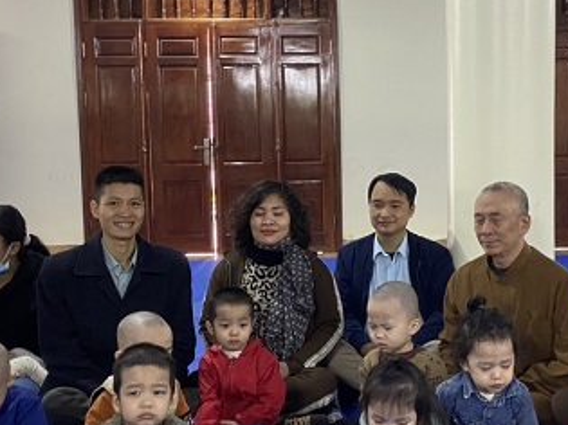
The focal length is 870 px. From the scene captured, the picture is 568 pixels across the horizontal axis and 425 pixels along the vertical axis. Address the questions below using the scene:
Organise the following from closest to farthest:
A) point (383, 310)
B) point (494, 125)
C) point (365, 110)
point (383, 310)
point (494, 125)
point (365, 110)

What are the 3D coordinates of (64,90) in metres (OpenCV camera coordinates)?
(-2.45, -1.37, 10.26)

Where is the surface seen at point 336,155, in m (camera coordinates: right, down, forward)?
(0.61, -0.65, 10.01)

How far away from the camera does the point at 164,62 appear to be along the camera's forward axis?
10096 mm

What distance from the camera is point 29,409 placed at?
9.58 feet

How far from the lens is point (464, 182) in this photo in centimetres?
389

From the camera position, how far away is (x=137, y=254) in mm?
3741

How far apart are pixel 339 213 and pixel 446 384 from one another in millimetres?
7202

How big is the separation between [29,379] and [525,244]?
206 cm

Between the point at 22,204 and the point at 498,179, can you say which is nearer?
the point at 498,179

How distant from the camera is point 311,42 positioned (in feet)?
32.7

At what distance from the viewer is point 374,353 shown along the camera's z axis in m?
3.47

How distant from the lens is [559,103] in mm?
9542

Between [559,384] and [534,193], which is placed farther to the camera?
[534,193]

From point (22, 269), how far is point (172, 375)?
1.62 meters

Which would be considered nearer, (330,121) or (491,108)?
(491,108)

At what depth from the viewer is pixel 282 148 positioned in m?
10.0

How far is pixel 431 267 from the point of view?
158 inches

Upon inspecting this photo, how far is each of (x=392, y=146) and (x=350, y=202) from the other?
0.80 meters

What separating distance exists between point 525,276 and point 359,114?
6841 mm

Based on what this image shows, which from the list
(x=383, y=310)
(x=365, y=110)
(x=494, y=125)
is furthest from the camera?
(x=365, y=110)

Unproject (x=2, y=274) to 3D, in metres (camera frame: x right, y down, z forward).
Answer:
(-1.22, 0.28, 4.02)

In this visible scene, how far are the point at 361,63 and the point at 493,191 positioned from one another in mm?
6914
